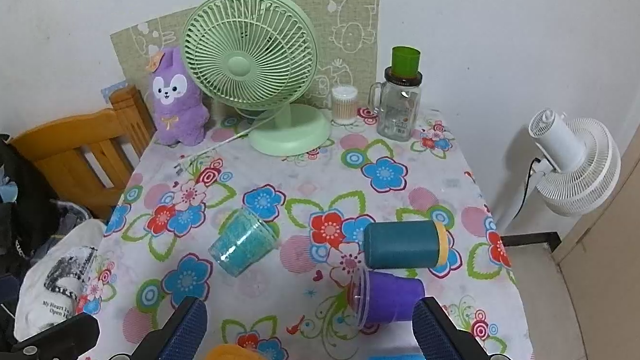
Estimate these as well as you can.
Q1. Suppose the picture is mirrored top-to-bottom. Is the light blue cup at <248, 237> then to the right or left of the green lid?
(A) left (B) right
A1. A

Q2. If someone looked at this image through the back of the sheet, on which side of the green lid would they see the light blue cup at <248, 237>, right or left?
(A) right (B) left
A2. A

